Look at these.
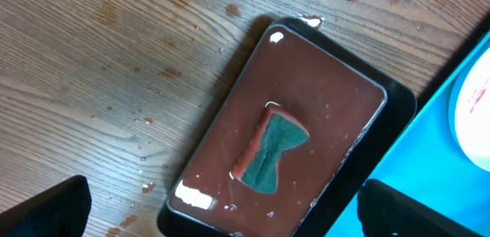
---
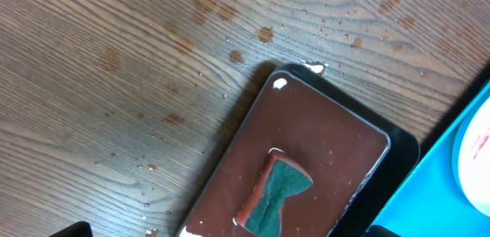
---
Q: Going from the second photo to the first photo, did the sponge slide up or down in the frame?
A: up
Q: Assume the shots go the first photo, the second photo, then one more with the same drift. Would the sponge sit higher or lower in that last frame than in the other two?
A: lower
